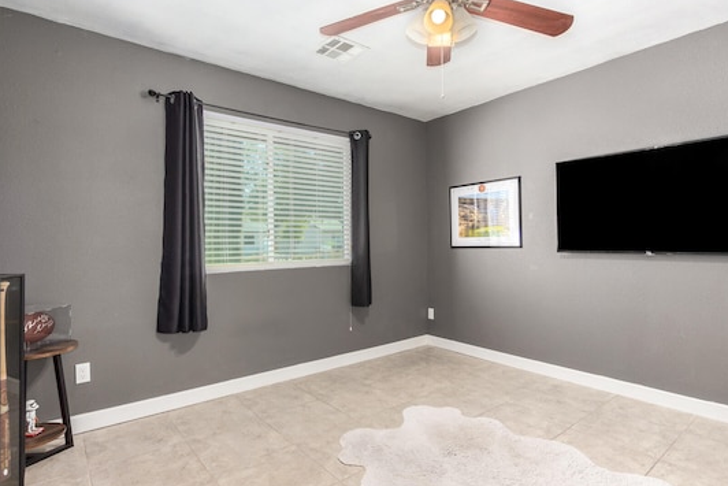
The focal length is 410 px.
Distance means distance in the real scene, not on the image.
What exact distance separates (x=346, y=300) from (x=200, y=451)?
6.44 ft

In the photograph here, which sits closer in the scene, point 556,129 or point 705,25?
point 705,25

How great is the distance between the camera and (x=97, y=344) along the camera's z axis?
2.76 m

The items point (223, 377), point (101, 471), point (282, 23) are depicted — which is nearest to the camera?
point (101, 471)

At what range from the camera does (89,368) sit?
2730mm

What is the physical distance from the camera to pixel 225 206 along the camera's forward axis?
333 centimetres

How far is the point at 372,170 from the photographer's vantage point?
14.2 feet

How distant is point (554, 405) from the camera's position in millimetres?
2962

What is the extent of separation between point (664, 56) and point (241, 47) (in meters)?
3.07

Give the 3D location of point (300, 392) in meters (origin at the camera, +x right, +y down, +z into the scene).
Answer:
(-0.52, 1.22, 3.33)

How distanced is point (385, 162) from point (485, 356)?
229 cm

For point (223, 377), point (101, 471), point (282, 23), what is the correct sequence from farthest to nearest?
point (223, 377) → point (282, 23) → point (101, 471)

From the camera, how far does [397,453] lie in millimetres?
2301

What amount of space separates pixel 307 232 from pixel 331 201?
1.35 ft

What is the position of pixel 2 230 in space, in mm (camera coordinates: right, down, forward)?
(-2163, -73, 2482)

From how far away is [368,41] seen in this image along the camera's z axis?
2.92 metres

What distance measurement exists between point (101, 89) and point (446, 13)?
2.34 m

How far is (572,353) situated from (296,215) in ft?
8.89

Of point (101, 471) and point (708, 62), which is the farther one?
point (708, 62)

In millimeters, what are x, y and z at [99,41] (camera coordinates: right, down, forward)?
(-1788, -1360, 2798)

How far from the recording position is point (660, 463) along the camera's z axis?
7.14 ft

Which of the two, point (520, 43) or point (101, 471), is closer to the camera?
point (101, 471)

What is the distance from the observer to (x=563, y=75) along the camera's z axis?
3.51 metres
